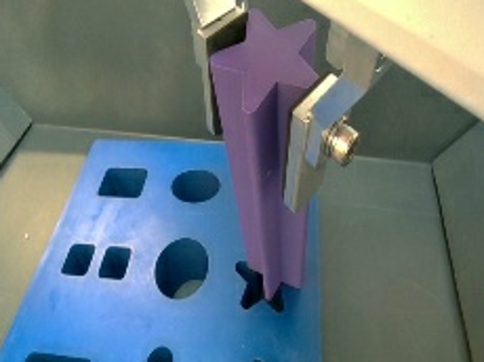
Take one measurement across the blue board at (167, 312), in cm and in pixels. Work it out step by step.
Physical size ≈ 22.6 cm
Edges: (19, 312), (318, 312)
Size in the image = 318 - 19 = 299 px
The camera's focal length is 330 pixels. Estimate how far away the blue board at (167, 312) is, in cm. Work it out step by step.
Depth = focal length × physical size / size in the image = 330 × 22.6 / 299 = 24.9 cm
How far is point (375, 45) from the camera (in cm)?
7.4
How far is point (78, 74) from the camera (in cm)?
39.6
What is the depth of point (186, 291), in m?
0.306
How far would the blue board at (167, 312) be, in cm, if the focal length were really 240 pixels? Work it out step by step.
Depth = focal length × physical size / size in the image = 240 × 22.6 / 299 = 18.1 cm
